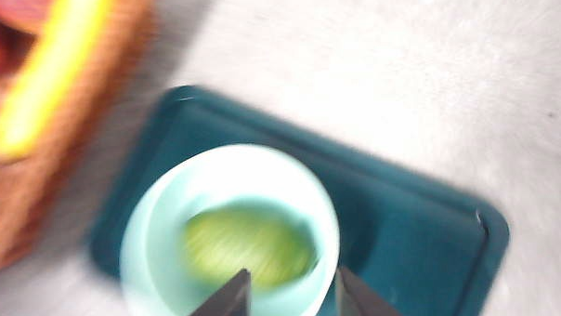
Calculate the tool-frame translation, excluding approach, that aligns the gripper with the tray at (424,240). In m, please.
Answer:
0.086 m right; 0.063 m down
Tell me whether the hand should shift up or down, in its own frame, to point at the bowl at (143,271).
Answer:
down
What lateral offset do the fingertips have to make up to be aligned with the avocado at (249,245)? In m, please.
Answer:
0.025 m left
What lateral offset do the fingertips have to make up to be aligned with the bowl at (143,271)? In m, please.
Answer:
0.088 m left
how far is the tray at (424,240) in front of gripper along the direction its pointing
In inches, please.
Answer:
5.4 in
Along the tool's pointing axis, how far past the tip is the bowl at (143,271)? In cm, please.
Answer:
10.7 cm
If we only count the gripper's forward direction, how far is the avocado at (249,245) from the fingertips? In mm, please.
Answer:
105 mm
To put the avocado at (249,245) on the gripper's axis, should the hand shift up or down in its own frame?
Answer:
down
